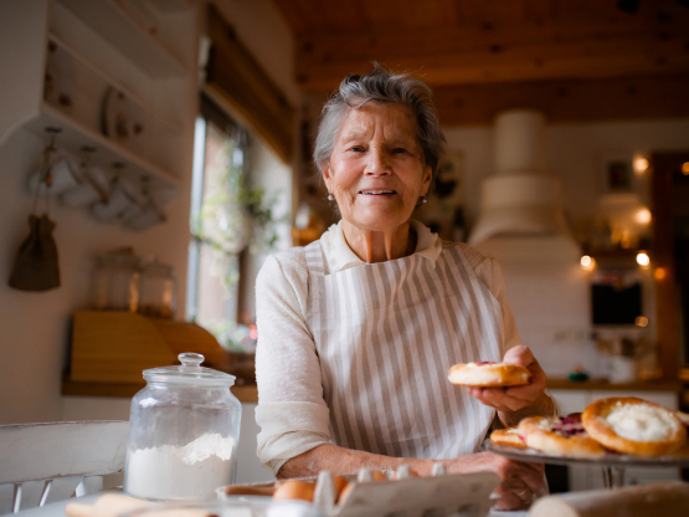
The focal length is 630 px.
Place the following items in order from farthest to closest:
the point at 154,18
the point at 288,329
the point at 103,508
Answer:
the point at 154,18, the point at 288,329, the point at 103,508

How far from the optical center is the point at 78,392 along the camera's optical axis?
1.99 m

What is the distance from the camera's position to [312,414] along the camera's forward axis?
3.34 ft

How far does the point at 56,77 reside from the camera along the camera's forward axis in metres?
1.81

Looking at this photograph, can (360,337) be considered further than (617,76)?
No

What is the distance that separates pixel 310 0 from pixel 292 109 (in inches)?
29.2

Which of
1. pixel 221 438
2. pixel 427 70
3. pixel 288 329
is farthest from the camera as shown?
pixel 427 70

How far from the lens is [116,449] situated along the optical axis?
3.35 ft

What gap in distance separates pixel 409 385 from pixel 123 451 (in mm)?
504

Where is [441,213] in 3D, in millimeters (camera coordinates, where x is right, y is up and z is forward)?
(766, 359, 4952)

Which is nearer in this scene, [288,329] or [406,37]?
[288,329]

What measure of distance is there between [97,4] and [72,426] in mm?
1443

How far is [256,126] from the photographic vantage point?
3.56 metres

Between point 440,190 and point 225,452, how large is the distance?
423 cm

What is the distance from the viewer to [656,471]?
3272 millimetres

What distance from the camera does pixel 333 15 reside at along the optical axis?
13.8ft

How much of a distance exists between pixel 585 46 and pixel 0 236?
3.73 metres

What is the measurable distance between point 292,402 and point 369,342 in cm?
21

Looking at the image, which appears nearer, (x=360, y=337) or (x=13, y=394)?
(x=360, y=337)

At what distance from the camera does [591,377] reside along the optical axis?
174 inches

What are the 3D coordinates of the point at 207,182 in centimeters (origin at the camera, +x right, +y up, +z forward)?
(-77, 43, 351)

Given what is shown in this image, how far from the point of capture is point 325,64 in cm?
448

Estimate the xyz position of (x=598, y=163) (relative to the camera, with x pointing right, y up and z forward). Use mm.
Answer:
(1947, 727, 4787)
